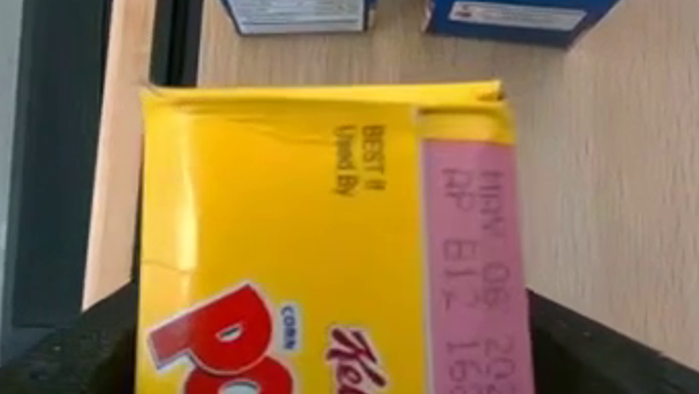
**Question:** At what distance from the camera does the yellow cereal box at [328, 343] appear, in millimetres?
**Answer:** approximately 68 millimetres

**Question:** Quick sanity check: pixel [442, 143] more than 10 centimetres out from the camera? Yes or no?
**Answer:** no

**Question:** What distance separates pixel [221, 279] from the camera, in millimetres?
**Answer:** approximately 67 millimetres

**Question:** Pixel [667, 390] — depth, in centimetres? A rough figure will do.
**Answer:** approximately 7 centimetres

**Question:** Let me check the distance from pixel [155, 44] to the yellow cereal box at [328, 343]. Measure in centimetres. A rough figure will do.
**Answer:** approximately 16 centimetres

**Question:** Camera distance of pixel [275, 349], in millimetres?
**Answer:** approximately 67 millimetres

